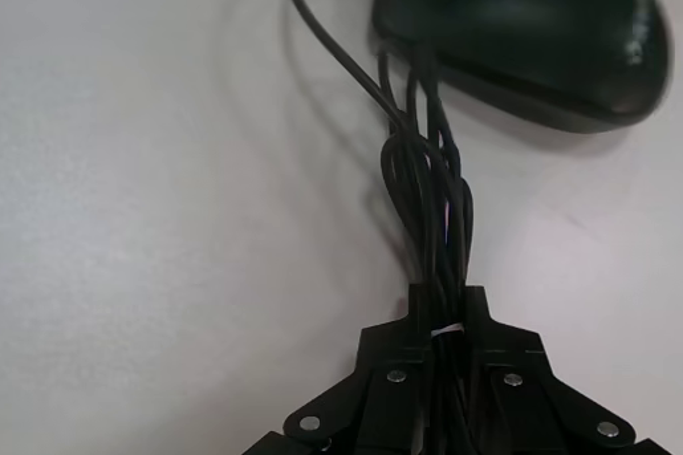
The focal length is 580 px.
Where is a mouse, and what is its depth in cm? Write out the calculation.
Position in the image: (548, 40)
Edges: (399, 52), (670, 52)
Size in the image = 670 - 399 = 271 px
Real size ≈ 9.5 cm
Distance from the camera = focal length · real size / size in the image = 580 · 9.5 / 271 = 20.3 cm
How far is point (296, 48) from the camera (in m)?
0.199
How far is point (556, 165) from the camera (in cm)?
22.9
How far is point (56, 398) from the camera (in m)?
0.168
